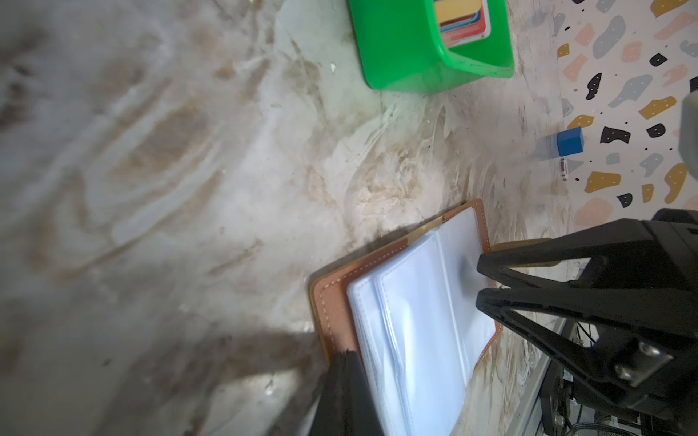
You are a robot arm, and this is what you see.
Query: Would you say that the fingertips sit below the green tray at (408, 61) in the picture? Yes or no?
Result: Yes.
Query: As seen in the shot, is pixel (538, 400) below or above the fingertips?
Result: Below.
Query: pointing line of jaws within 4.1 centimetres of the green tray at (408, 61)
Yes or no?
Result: No.
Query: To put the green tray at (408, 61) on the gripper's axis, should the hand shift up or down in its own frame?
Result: Up.
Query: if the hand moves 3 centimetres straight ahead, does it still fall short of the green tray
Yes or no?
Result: Yes.
